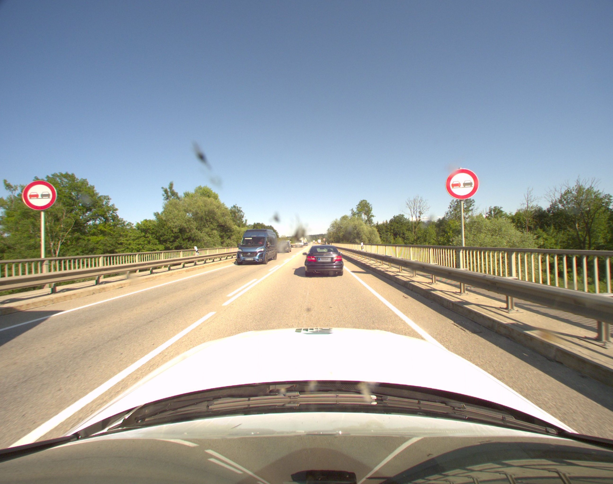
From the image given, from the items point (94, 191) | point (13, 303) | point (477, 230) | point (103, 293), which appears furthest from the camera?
point (94, 191)

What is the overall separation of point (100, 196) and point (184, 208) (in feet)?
88.7

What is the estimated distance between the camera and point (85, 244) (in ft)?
149

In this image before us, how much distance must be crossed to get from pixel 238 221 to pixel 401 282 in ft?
218

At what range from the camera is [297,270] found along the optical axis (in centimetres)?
1214

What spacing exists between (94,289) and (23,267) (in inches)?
78.5

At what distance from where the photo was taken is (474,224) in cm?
2711

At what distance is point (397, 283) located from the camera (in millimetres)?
8003

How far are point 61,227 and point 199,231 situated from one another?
17934 mm

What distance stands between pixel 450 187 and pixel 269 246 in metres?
12.4

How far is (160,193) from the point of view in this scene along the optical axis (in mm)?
47262

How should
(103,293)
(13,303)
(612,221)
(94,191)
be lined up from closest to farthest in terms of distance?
1. (13,303)
2. (103,293)
3. (612,221)
4. (94,191)

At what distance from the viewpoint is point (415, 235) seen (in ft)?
260

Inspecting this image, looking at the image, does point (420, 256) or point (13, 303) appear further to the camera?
point (420, 256)

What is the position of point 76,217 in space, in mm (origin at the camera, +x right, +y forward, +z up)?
(-44826, 43968, 4427)

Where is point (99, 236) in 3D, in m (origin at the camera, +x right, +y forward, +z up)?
(-44.84, 48.75, 0.96)

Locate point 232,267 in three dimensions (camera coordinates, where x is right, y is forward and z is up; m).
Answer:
(-4.99, 14.64, -1.70)

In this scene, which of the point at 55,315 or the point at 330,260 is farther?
the point at 330,260

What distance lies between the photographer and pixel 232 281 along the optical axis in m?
9.36

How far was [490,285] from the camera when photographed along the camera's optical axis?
420cm

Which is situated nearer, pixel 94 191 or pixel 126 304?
pixel 126 304

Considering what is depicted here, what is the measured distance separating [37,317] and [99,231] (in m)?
60.6

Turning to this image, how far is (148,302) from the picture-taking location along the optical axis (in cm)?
611
